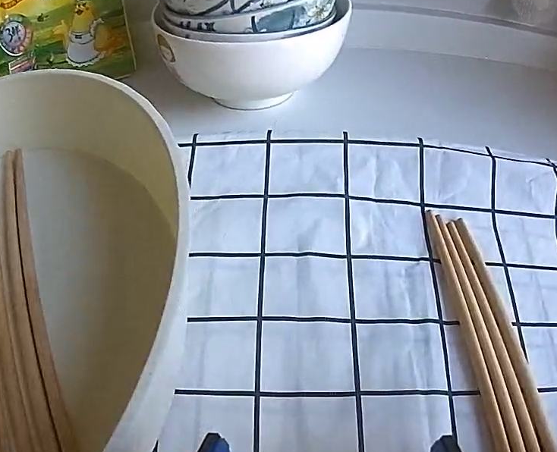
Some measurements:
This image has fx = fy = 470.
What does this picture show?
It shows wooden chopstick-like sticks in a pale basin and on a white gridded cloth, with a stack of bowls behind them.
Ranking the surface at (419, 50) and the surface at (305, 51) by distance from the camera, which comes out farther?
The surface at (419, 50).
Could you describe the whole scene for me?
A large cream-coloured basin with wooden sticks resting in it stands at the left, and more wooden sticks that look like chopsticks lie on a white cloth with dark grid lines at the right. Behind the cloth is a stack of bowls, with a white one at the bottom and patterned ones above. A colourful green and yellow item with a cartoon character on it is in the top left corner.
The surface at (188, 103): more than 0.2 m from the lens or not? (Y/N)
Y.
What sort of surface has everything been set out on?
Things are set out on a pale, smooth surface that is partly covered by a white cloth with dark grid lines.
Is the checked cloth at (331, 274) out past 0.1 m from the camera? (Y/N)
Y.
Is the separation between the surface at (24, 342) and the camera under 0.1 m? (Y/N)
N.
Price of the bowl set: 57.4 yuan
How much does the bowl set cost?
The bowl set costs 57.4 yuan.
